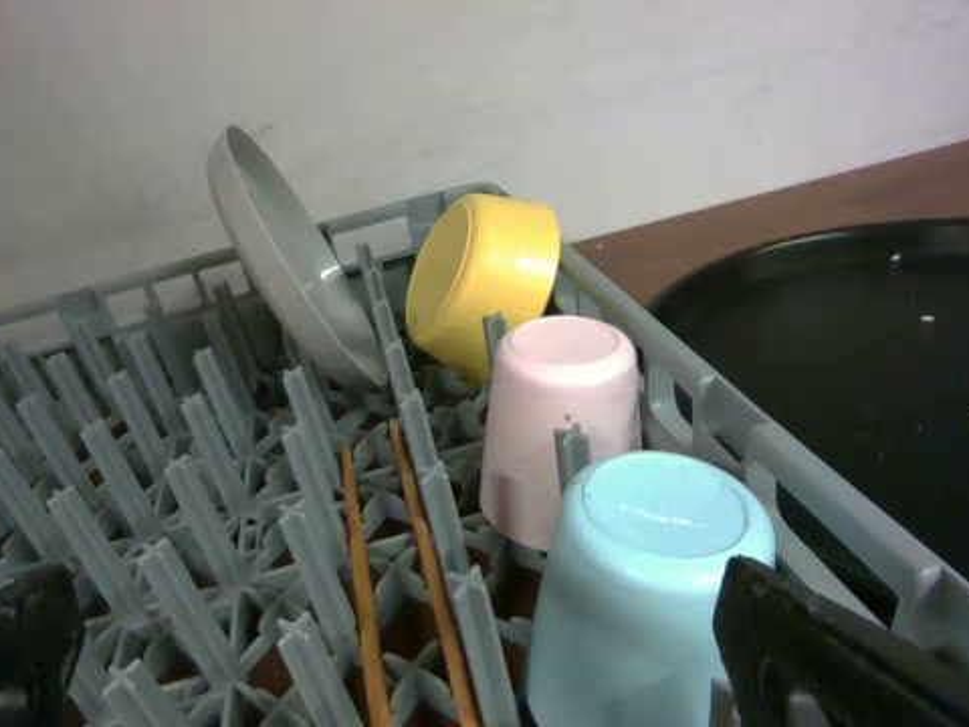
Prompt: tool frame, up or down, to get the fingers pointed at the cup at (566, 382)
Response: down

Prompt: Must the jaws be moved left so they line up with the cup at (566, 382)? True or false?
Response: false

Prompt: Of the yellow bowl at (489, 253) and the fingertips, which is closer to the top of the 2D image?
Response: the yellow bowl at (489, 253)

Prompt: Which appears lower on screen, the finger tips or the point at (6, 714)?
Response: the point at (6, 714)

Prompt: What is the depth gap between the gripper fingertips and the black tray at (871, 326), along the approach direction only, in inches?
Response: 12.0 inches

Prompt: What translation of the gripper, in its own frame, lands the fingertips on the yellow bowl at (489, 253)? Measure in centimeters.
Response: right 4.7 centimeters / down 3.0 centimeters / forward 27.4 centimeters

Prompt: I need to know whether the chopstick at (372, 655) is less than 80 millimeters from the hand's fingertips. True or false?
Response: false

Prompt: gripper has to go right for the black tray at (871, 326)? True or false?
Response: true

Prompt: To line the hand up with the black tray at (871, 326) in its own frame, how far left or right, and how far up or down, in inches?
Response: right 11.5 inches / down 3.3 inches

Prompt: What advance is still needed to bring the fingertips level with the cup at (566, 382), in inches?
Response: 6.0 inches

